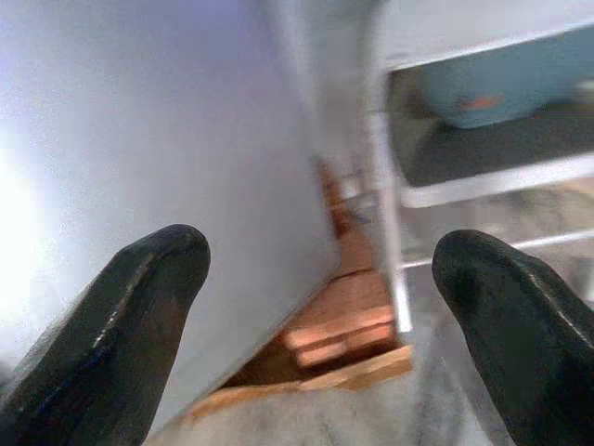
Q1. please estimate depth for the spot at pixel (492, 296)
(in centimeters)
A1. about 7.8cm

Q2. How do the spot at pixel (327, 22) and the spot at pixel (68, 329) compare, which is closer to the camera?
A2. the spot at pixel (68, 329)

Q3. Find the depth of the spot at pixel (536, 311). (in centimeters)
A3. about 6.5cm

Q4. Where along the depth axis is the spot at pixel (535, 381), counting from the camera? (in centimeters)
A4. about 6.5cm

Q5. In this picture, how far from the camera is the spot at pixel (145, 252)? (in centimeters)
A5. about 7.6cm

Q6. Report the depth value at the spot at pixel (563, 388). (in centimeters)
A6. about 6.0cm

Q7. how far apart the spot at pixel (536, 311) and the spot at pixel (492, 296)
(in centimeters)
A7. about 1.3cm

